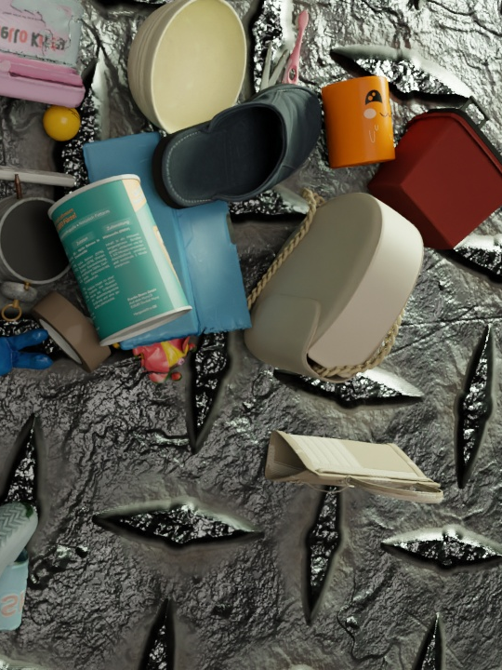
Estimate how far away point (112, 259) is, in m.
0.811
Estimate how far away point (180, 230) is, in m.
0.916
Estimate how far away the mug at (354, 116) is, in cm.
103.8
